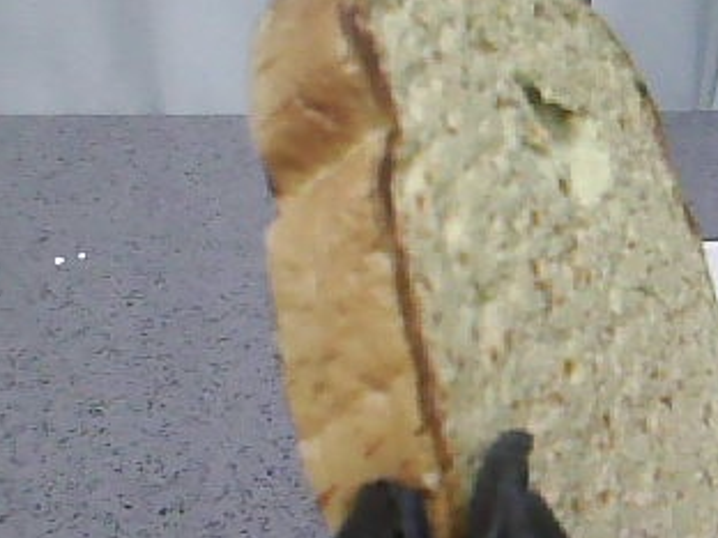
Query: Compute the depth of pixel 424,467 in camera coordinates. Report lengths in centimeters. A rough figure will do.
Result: 12
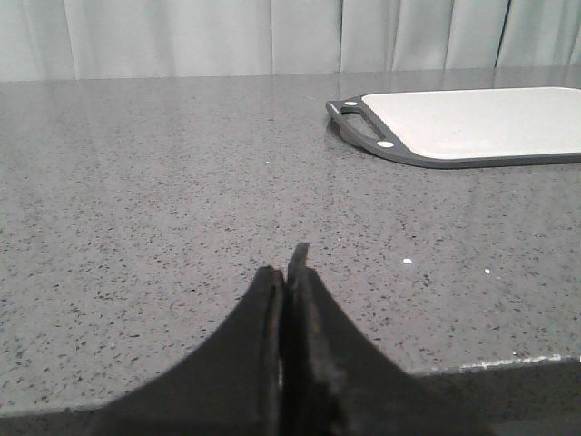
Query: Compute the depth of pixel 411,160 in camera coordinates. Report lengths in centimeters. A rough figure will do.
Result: 39
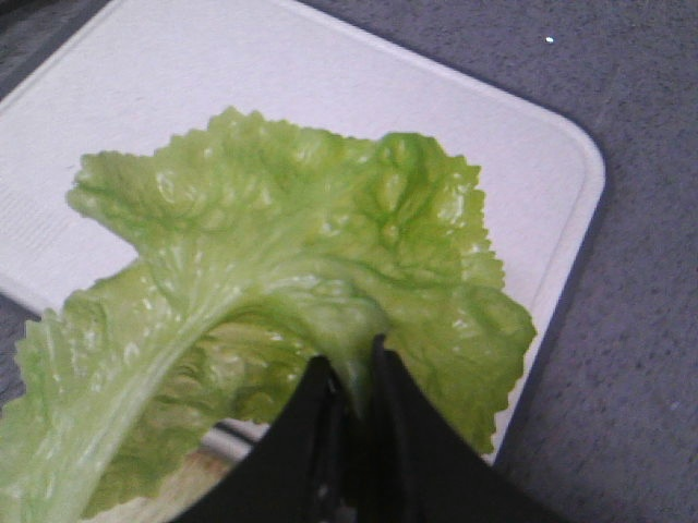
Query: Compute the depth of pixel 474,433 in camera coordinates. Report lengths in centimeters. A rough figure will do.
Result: 12
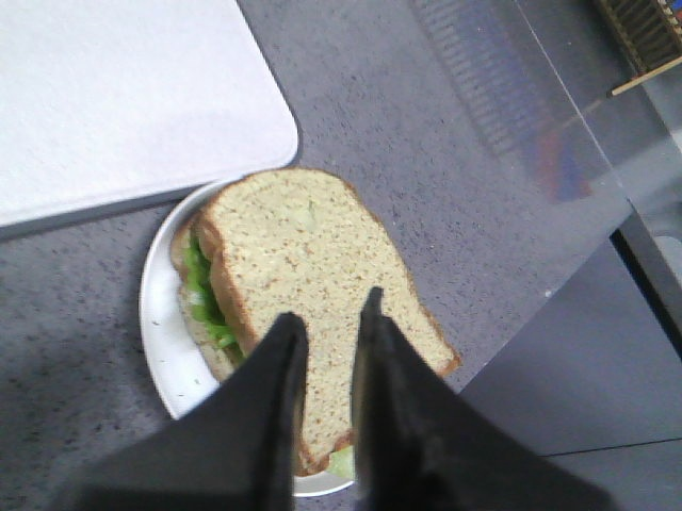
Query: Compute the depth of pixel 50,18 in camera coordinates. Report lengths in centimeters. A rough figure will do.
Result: 28
